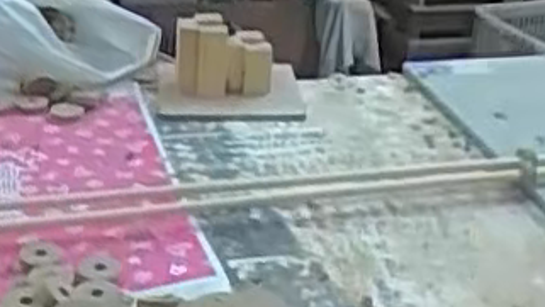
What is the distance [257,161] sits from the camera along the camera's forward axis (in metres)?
0.983

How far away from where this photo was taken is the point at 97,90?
3.537 ft

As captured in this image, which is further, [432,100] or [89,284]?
[432,100]

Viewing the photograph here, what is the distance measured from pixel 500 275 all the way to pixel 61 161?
423 millimetres

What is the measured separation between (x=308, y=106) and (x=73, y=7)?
0.312 m

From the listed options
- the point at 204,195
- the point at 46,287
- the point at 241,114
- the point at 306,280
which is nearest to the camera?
the point at 46,287

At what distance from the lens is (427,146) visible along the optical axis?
3.409 ft

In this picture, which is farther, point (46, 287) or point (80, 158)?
point (80, 158)

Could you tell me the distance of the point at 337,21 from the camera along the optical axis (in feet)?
8.796

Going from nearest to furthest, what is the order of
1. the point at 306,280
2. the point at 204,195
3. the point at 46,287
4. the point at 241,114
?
the point at 46,287 → the point at 306,280 → the point at 204,195 → the point at 241,114

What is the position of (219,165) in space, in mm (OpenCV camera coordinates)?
(-52, 12, 975)

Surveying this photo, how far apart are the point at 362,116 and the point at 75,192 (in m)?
0.354

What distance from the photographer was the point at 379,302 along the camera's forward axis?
0.779 metres

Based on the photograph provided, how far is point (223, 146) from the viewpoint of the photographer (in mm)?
998

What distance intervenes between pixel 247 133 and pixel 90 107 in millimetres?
171

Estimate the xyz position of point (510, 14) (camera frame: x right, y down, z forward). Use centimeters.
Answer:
(54.6, -32.1, 235.4)

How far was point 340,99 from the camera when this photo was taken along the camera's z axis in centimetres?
110.7

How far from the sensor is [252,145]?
1.009 meters

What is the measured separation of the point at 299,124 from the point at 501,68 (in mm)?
263

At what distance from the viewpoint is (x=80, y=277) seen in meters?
0.766

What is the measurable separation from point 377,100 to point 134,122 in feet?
0.900

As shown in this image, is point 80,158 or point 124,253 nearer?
point 124,253

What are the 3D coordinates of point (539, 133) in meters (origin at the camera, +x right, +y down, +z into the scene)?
(0.265, -0.020, 1.021)
